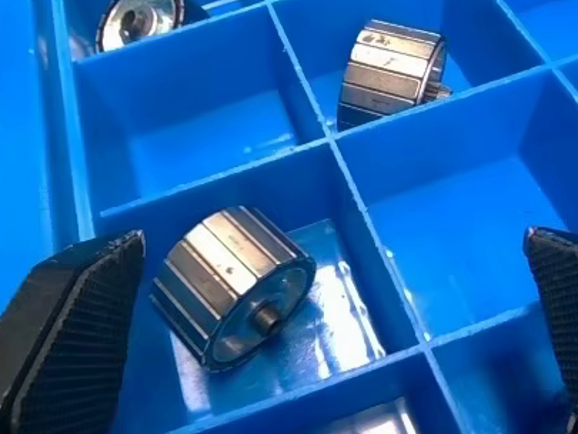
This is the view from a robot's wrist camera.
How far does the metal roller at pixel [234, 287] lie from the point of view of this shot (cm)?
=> roughly 11.7 centimeters
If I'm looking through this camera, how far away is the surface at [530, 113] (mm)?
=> roughly 146 millimeters
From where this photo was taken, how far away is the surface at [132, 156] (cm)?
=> roughly 16.8 centimeters
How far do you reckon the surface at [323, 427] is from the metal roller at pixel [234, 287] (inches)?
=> roughly 1.6 inches
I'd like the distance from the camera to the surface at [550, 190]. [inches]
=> roughly 6.0 inches
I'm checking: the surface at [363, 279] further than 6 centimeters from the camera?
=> yes
